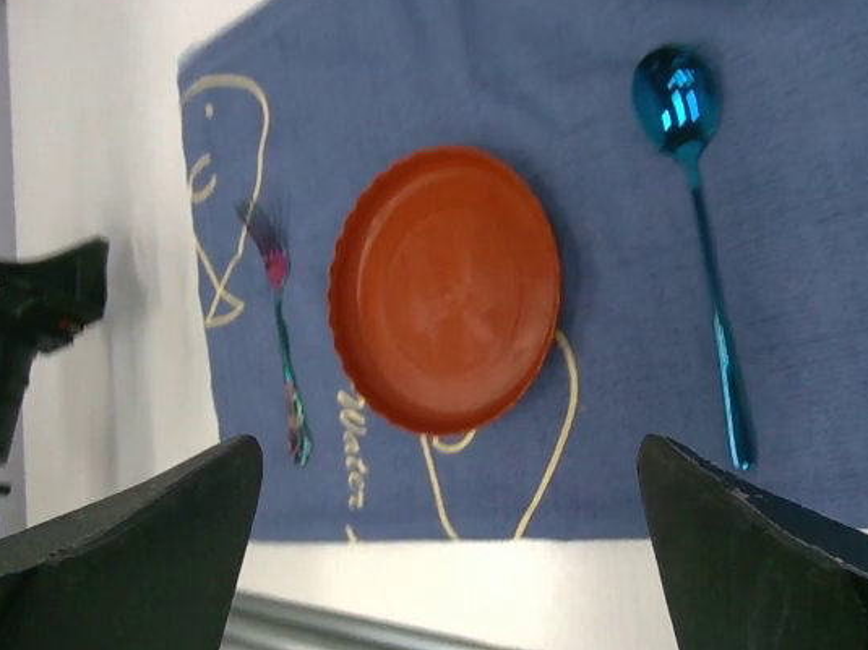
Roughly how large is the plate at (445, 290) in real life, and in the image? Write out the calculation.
Actual size: about 17.8 cm
Edge pixels: (445, 146), (445, 435)
Apparent size = 435 - 146 = 289 px
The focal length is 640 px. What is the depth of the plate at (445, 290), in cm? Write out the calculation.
Depth = focal length * actual size / apparent size = 640 * 17.8 / 289 = 39.4 cm
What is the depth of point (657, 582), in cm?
33.2
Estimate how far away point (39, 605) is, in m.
0.070
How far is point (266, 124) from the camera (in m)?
0.498
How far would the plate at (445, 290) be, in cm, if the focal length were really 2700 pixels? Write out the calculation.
Depth = focal length * actual size / apparent size = 2700 * 17.8 / 289 = 166.3 cm
